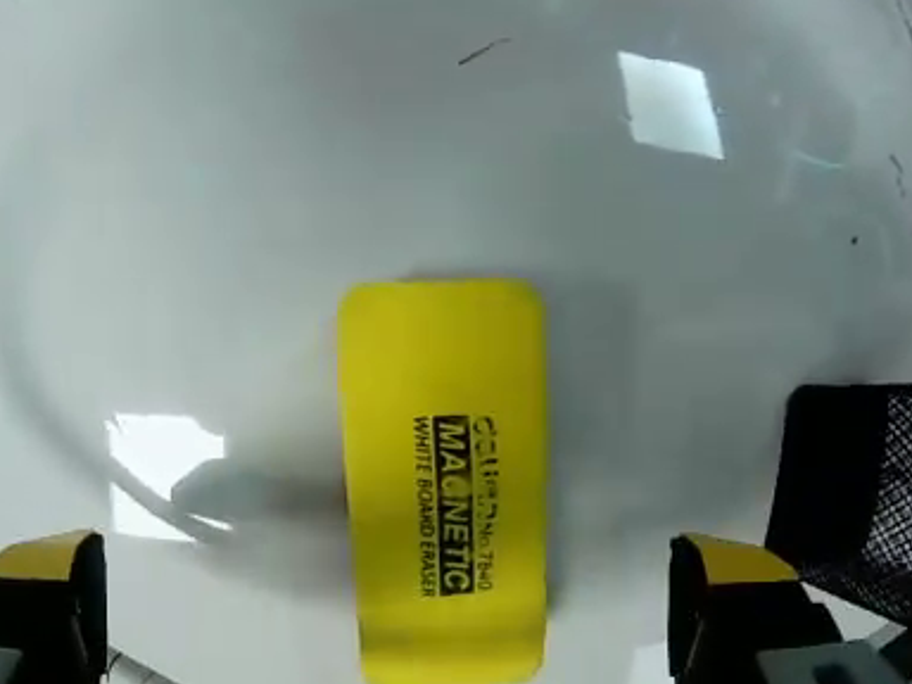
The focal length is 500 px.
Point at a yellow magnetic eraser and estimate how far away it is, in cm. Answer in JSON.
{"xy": [440, 357], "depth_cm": 11.7}
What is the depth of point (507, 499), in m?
0.112
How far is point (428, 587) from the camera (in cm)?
11.0
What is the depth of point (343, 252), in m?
0.145
